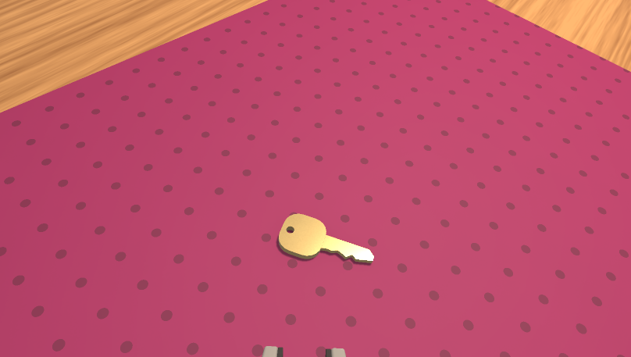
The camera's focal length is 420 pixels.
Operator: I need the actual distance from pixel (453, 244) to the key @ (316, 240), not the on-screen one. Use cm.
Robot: ~7.2 cm
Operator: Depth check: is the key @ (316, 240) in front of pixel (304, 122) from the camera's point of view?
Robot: yes
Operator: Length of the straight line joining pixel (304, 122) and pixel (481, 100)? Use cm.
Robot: It comes to 12.7 cm.
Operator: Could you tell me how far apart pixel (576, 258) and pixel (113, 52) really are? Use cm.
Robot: About 31.4 cm apart.
